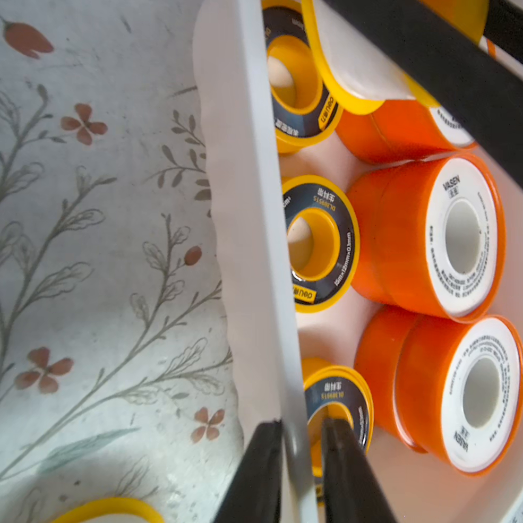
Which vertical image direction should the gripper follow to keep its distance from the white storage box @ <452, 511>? up
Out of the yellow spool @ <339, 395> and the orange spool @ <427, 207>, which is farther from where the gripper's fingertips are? the orange spool
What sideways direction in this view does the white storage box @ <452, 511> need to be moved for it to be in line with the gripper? left
